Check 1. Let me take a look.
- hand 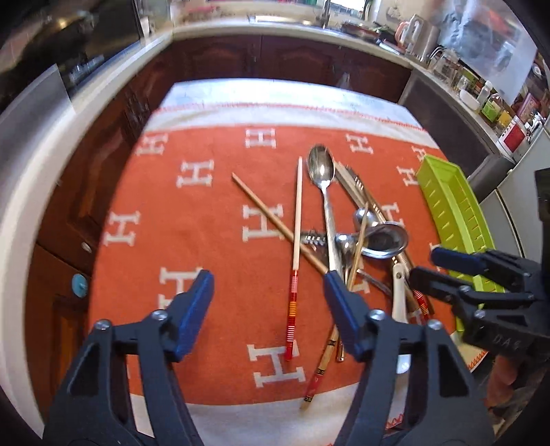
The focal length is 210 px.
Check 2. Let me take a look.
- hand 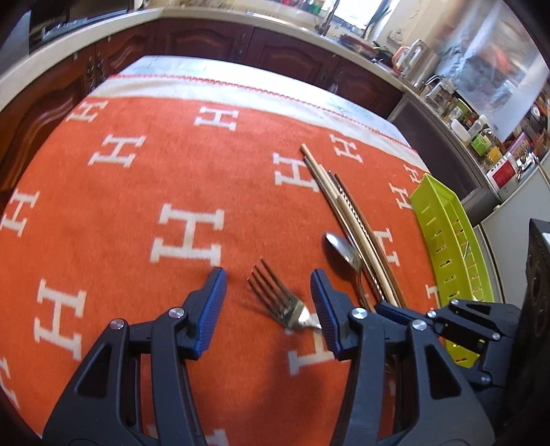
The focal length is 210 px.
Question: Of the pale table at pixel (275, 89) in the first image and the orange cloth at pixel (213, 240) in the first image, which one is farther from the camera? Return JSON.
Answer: {"result": "pale table"}

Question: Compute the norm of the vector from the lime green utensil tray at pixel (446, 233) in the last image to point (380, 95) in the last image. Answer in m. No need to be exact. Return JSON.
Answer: {"result_m": 0.90}

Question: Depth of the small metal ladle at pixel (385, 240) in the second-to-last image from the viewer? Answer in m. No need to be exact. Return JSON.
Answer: {"result_m": 0.21}

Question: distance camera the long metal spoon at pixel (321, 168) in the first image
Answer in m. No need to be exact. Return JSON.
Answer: {"result_m": 0.27}

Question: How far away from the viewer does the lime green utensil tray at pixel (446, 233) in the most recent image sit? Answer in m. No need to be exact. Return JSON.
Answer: {"result_m": 0.19}

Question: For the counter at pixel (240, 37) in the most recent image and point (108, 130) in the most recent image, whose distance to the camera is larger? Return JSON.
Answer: {"result": "counter at pixel (240, 37) in the most recent image"}

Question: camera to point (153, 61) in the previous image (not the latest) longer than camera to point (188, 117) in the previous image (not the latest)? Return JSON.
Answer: {"result": true}

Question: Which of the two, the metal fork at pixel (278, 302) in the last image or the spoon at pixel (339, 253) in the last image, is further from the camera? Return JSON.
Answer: {"result": "spoon"}

